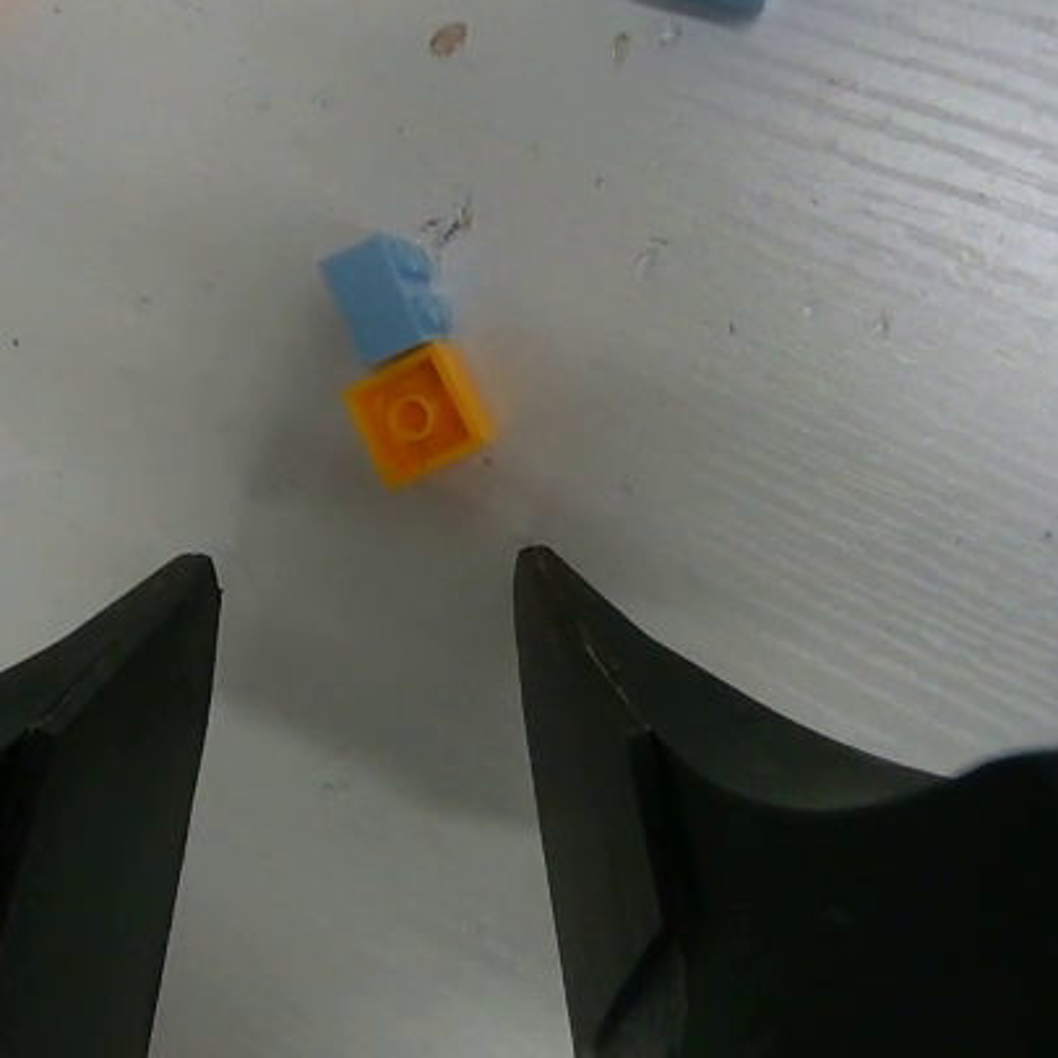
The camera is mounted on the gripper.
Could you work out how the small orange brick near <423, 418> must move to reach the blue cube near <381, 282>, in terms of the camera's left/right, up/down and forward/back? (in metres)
0.006 meters left, then 0.018 meters up, then 0.006 meters back
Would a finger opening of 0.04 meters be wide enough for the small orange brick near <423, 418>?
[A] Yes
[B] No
[A] Yes
